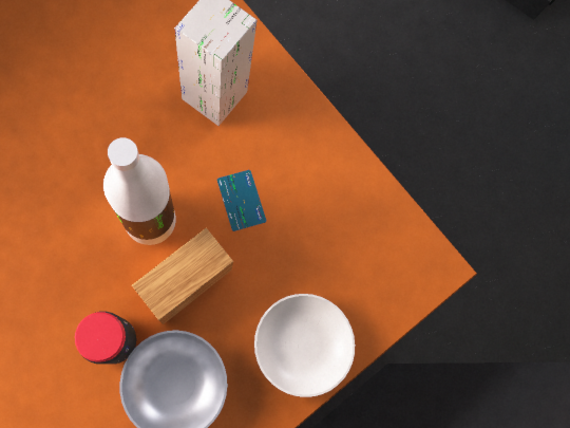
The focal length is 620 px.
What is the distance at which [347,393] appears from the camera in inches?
69.75

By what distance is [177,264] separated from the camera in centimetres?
81.6

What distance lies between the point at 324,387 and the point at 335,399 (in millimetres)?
956

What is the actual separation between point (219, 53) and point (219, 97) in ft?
0.353

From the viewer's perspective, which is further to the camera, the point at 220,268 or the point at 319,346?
the point at 319,346

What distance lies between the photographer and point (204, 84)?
33.33 inches

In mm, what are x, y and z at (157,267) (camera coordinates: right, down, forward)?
(-169, 72, 812)

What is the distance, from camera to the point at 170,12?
3.251ft

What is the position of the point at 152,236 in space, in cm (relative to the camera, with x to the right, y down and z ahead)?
(-18.3, 3.1, 84.3)

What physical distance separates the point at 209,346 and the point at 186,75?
0.377 meters

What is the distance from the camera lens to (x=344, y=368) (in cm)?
86.5

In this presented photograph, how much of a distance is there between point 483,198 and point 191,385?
1370 mm

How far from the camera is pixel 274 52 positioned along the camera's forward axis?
996 mm

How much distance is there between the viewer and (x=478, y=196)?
1.964m

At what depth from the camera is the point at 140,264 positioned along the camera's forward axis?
2.917 ft
